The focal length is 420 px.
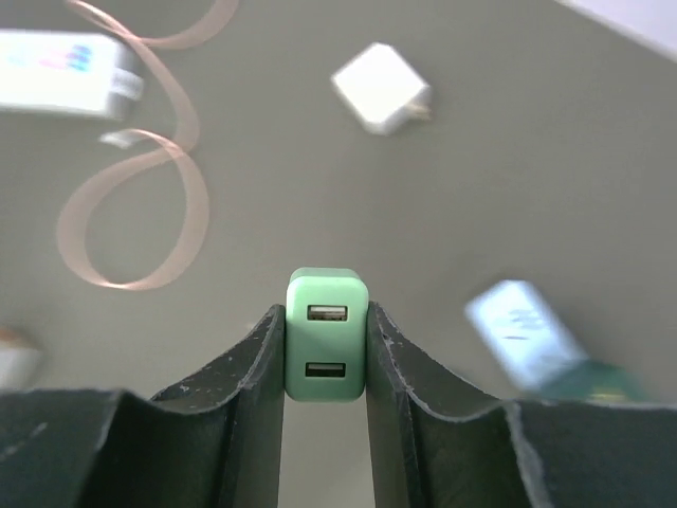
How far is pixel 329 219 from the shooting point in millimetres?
382

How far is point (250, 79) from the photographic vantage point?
1.390ft

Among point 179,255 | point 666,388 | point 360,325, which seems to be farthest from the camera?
point 179,255

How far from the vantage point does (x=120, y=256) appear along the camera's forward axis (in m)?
0.424

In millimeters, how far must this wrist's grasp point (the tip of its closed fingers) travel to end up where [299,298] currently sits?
23

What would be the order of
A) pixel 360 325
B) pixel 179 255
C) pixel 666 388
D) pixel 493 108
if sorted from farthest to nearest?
pixel 179 255 > pixel 493 108 > pixel 666 388 > pixel 360 325

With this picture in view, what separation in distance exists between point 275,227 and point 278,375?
304 millimetres

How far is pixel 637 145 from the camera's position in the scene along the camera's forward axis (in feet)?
1.106

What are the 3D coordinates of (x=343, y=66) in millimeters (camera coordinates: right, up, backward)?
(5, 188, -404)

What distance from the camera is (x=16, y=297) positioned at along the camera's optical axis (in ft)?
1.457

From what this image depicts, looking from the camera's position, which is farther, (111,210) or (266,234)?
(111,210)

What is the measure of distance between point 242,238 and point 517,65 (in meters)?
0.298

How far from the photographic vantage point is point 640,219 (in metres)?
0.328

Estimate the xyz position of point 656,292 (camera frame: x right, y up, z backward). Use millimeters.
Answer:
(247, -27, -318)

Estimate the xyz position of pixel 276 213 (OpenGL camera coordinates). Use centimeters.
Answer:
(-5.9, 4.2, -39.4)

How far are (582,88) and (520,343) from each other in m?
0.227

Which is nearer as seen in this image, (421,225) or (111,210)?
(421,225)

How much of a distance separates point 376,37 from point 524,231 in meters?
0.233

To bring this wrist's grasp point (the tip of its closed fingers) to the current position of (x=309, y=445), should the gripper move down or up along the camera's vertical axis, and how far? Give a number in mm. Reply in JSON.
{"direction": "down", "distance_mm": 141}

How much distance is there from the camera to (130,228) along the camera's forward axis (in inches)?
16.79

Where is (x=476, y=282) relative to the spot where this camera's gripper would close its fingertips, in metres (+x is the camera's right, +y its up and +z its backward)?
(0.119, 0.000, -0.198)

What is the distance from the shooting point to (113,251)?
426 mm

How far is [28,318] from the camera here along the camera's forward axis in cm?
43.7

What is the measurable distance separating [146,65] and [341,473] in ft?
1.515

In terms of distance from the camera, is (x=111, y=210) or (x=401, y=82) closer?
(x=401, y=82)

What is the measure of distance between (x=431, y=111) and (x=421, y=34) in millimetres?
81

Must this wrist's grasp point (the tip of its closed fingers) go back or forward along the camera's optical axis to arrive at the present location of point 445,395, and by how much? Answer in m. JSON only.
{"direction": "back", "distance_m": 0.076}
